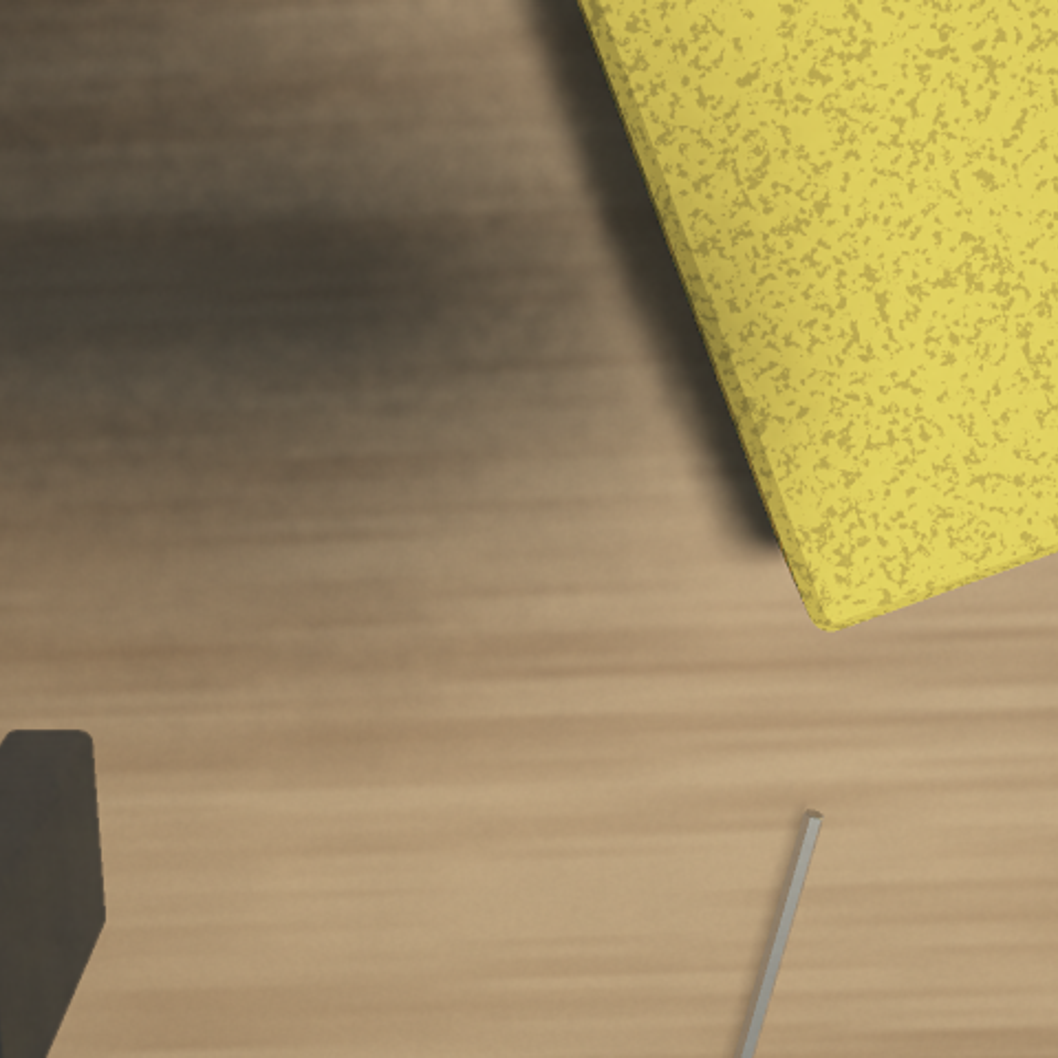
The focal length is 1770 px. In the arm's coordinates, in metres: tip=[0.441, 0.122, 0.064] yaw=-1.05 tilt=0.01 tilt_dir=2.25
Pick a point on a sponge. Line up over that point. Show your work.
Sponge: at (940, 274)
Going straight down, the gripper lands at: (590, 382)
Error right in the image ≈ 0.042 m
Error up in the image ≈ 0.021 m
Image right, in the arm's axes = (cos(yaw), sin(yaw)) = (cos(-1.05), sin(-1.05)) = (0.498, -0.867)
Image up, in the arm's axes = (-sin(yaw), cos(yaw)) = (0.867, 0.498)
Move = error right × image right + error up × image up = 0.042 × (0.498, -0.867) + 0.021 × (0.867, 0.498) = (0.039, -0.026) m
Goal = tip + move = (0.441, 0.122) + (0.039, -0.026) = (0.480, 0.096) m
Distance to move = √(0.039² + (-0.026)²) = 0.047 m
Lined up before the move (within 0.02 m)? 0.047 ≥ 0.02, so no
